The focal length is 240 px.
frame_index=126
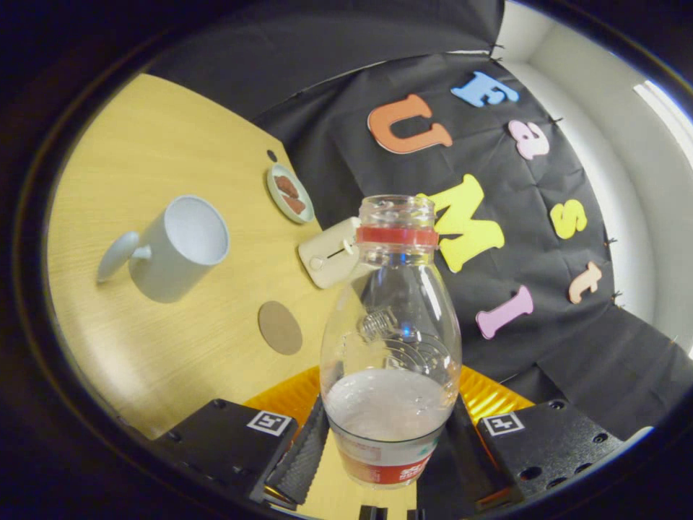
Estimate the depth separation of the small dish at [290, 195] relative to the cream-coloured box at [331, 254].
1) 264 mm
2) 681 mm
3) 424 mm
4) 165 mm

4)

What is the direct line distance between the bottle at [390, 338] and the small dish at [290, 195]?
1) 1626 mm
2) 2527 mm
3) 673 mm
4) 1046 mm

3)

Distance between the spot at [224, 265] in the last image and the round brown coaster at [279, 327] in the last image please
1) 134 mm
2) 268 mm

1)

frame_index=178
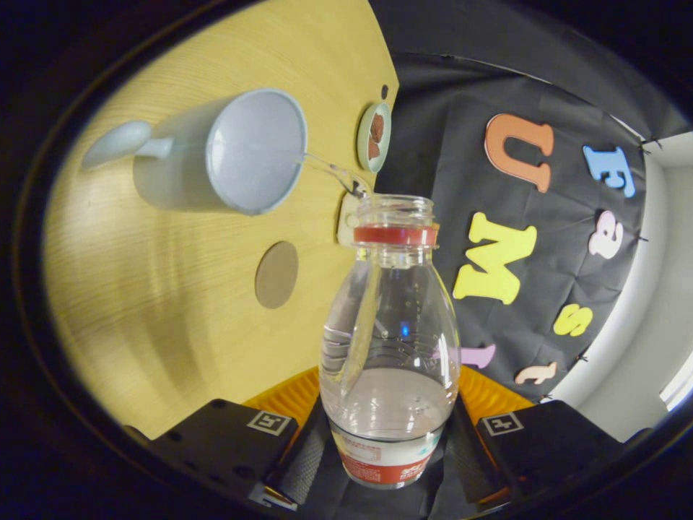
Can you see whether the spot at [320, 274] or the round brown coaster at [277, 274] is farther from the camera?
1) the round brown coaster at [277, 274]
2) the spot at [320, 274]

2)

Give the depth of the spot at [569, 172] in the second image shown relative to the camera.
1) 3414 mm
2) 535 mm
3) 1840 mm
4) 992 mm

2)

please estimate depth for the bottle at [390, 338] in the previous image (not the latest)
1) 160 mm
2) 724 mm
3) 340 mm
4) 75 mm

4)

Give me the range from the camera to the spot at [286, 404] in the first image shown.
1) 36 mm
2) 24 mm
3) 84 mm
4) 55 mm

3)

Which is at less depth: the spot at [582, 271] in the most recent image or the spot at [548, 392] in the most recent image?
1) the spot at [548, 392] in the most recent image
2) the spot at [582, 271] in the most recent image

2)

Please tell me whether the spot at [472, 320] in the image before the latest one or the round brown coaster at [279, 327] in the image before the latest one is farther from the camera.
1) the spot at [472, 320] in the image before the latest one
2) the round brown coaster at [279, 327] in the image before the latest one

1)

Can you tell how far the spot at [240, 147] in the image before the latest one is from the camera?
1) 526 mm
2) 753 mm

1)

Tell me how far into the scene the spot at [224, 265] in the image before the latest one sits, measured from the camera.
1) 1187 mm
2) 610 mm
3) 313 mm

3)

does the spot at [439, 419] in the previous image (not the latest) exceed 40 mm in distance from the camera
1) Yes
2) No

1)

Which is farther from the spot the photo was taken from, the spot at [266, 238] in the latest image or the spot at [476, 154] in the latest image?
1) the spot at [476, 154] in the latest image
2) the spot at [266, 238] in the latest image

1)

